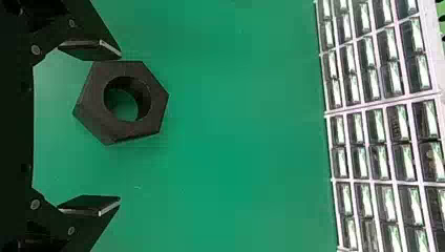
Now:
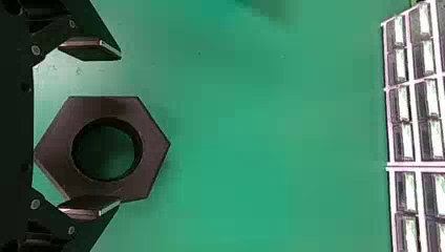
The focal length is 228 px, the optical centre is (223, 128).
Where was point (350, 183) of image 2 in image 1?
[298, 127]
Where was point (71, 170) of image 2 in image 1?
[105, 114]
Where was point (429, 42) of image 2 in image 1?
[347, 15]
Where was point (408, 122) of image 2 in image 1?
[337, 78]
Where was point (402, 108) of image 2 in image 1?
[332, 68]
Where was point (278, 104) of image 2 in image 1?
[240, 68]
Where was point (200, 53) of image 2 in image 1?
[176, 28]
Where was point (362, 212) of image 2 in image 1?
[308, 149]
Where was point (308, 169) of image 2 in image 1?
[266, 118]
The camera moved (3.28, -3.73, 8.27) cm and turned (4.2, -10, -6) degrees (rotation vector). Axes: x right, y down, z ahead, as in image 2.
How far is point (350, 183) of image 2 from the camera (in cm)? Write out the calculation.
Same point in image 1: (298, 127)
Lens distortion: small
Corrected for the turn = (298, 127) rotated by (-4.2, 10, 6) degrees = (344, 155)
Parallax in y = 155 - 183 = -28 px
Pixels from centre = 155 - 128 = 27 px
Depth = (focal length × move down - pixels from centre × move ahead) / parallax = (228 × (-3.73) - 27 × 8.27) / (-28) = (-850.44 - 223.29) / (-28) = -1073.73 / (-28) = 38.3 cm
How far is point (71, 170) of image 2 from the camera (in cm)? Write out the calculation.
Same point in image 1: (105, 114)
Lens distortion: small
Corrected for the turn = (105, 114) rotated by (-4.2, 10, 6) degrees = (153, 122)
Parallax in x = 153 - 71 = 82 px
Pixels from centre = 153 - 223 = -70 px
Depth = (focal length × move right - pixels from centre × move ahead) / parallax = (228 × 3.28 - (-70) × 8.27) / 82 = (747.84 - (-578.9)) / 82 = 1326.74 / 82 = 16.2 cm
